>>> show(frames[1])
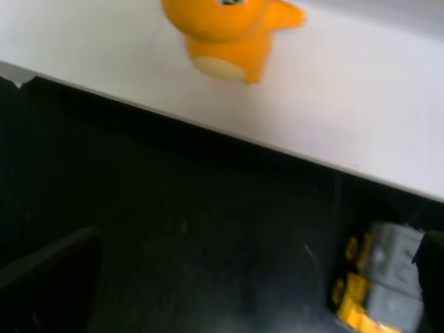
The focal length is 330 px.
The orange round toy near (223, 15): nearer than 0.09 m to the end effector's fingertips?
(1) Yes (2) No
2
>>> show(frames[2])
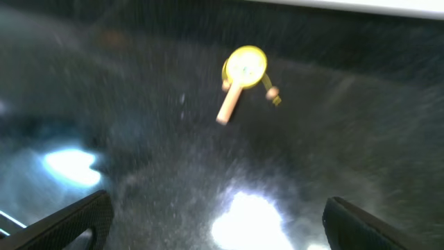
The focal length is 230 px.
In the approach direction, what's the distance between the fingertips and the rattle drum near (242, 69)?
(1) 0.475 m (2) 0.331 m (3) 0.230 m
3
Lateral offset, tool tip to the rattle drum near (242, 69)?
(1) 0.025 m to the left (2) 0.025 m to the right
2
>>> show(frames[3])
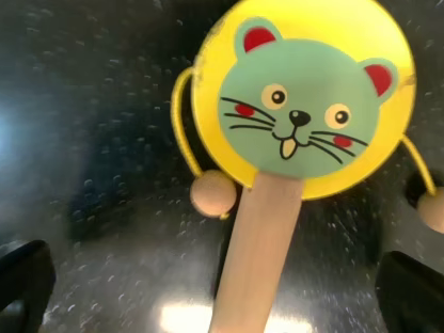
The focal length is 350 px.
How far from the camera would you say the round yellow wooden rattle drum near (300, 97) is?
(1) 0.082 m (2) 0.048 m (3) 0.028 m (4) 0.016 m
1
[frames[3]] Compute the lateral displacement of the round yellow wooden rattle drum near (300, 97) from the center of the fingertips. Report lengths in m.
0.019 m to the right
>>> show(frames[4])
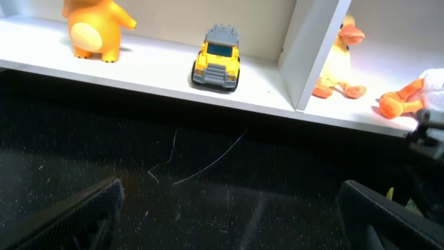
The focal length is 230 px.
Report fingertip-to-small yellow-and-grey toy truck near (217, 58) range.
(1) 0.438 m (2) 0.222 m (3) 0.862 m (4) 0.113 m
2
